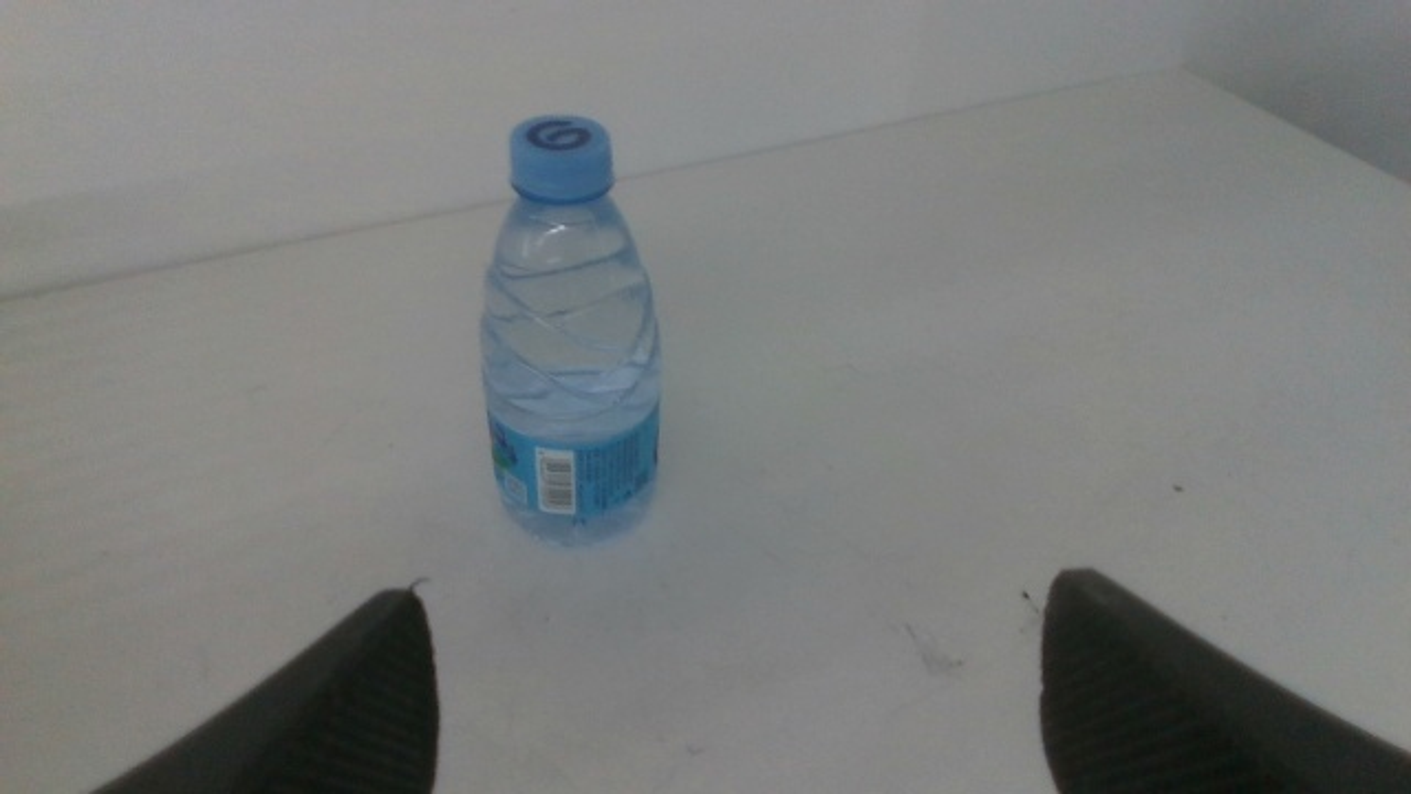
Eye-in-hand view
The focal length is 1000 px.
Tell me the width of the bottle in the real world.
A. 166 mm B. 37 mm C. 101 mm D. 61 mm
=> D
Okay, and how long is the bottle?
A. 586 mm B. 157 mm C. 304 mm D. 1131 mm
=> B
